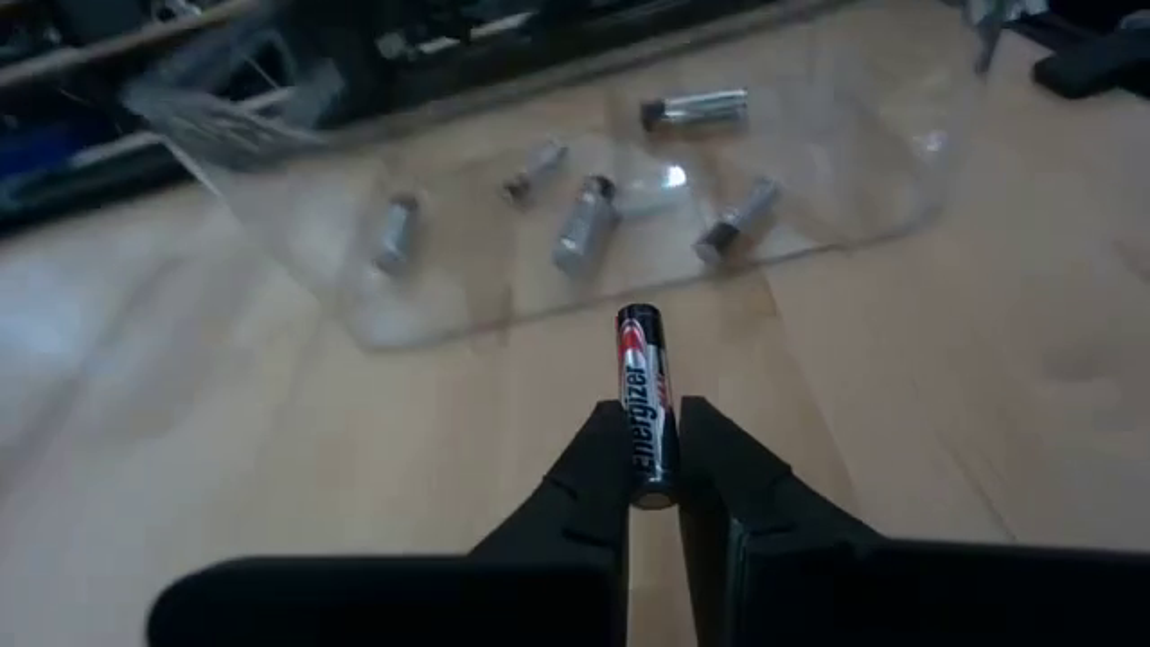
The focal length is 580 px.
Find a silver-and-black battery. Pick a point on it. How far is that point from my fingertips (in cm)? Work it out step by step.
Where the fingertips would meet: pixel (633, 430), depth ≈ 11.0 cm
Silver-and-black battery: pixel (712, 106), depth ≈ 27.2 cm
Ahead = object depth − fingertip depth = 27.2 − 11.0 = 16.2 cm
Right of the fingertips ≈ 5.2 cm
Down from the fingertips ≈ -12.3 cm
Total distance = √(ahead² + right² + down²) = √(16.2² + 5.2² + (-12.3)²) = 21.0 cm
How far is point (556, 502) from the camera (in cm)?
6.8
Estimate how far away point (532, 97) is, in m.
0.372
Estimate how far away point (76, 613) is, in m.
0.171
